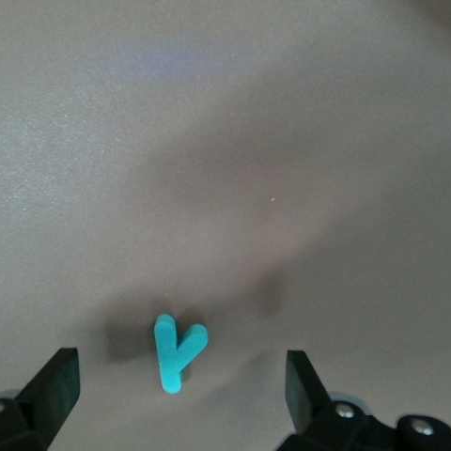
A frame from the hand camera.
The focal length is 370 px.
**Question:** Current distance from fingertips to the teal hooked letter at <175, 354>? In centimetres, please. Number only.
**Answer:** 0.9

